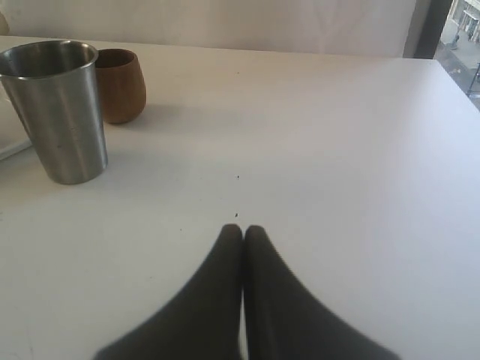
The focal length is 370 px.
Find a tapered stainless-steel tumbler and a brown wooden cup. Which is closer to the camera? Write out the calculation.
Tapered stainless-steel tumbler: at (49, 80), depth ≈ 29.2 cm
Brown wooden cup: at (122, 90), depth ≈ 42.7 cm
Depths: 29.2 < 42.7
Answer: tapered stainless-steel tumbler
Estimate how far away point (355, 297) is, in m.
0.270
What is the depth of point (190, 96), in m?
0.533
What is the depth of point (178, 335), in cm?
6.1
